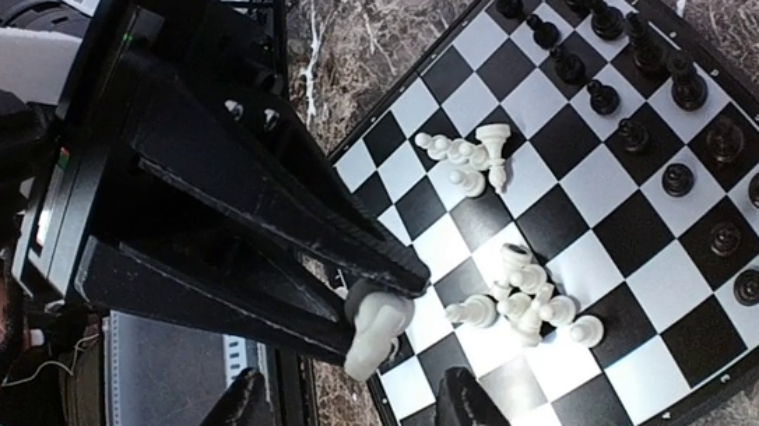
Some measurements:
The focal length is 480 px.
> How far does the TCP still need to travel forward to reach the level of the board at pixel (621, 245)? [cm] A rough figure will do. Digits only.
10
> Say whether the arm needs to shift left or right to align with the board at pixel (621, 245).
right
